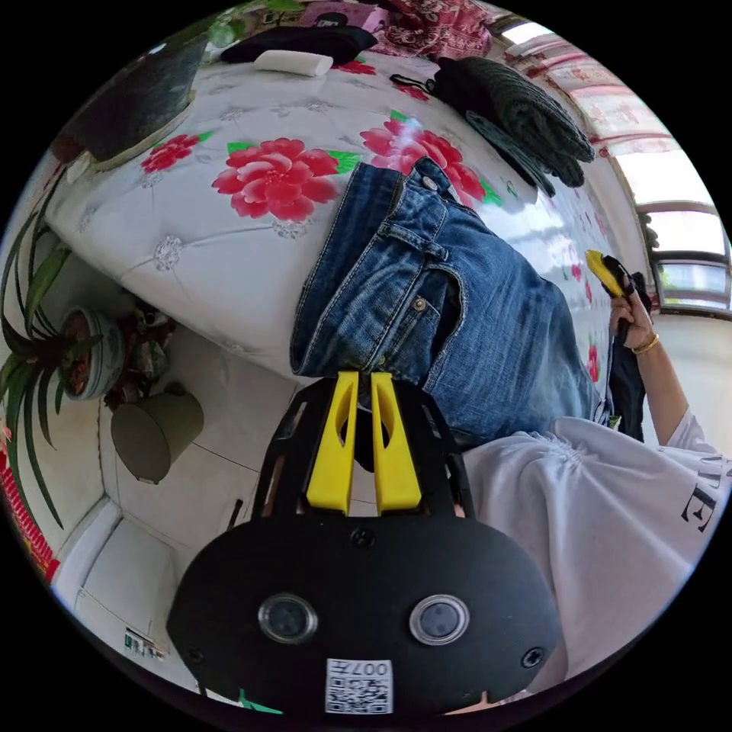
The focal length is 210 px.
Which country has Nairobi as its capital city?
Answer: Nairobi is the capital of Kenya.
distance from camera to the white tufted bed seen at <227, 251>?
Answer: ~0.149 m.
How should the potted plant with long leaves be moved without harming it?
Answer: Lift it by its pot and keep it upright, rather than pulling on the leaves.
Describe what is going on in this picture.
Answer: A gripper with yellow fingers is held near a pair of blue jeans on a white floral-patterned surface, while a person in a pale shirt holds another yellow-and-black tool.
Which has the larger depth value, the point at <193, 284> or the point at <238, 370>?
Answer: The point at <238, 370>.
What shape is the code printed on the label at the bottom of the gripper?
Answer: Square
